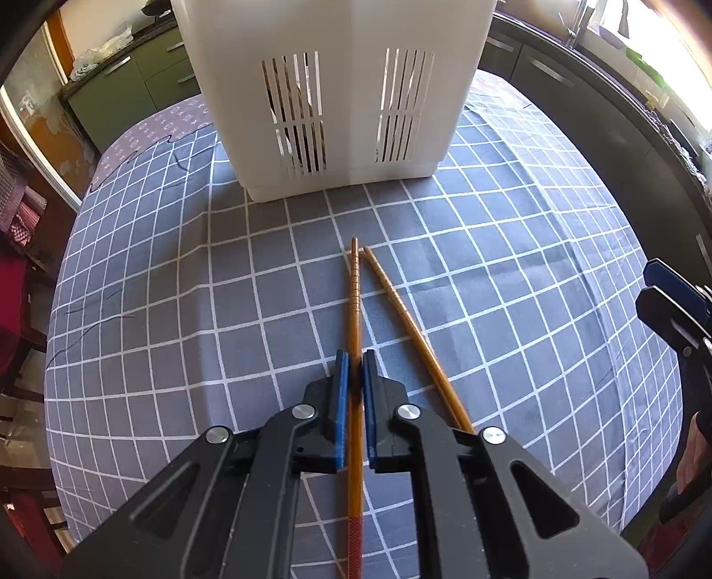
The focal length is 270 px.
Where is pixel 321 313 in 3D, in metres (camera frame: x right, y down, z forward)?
(-0.017, 0.011, 0.140)

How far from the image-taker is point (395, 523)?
9.8 centimetres

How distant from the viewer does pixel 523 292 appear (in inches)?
5.75

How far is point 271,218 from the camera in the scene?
0.532 ft

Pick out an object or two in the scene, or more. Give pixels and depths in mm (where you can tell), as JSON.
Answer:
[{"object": "white slotted utensil holder", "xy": [338, 98], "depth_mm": 106}, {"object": "red chair", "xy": [18, 285]}]

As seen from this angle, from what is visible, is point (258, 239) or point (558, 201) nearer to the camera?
point (258, 239)

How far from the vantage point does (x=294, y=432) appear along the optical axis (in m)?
0.07

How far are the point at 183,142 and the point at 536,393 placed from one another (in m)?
0.35

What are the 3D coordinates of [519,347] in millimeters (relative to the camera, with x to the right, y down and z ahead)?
(94, 32, 133)

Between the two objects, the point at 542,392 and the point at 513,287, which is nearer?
the point at 542,392

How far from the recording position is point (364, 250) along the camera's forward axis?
15.3 centimetres

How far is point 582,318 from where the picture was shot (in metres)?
0.14

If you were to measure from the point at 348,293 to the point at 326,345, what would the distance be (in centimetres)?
3.0

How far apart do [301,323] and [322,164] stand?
0.09 metres

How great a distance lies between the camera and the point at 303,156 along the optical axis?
137mm

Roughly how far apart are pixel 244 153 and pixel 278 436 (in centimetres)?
13.3

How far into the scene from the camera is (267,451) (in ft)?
0.20

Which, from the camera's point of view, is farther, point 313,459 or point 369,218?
point 369,218
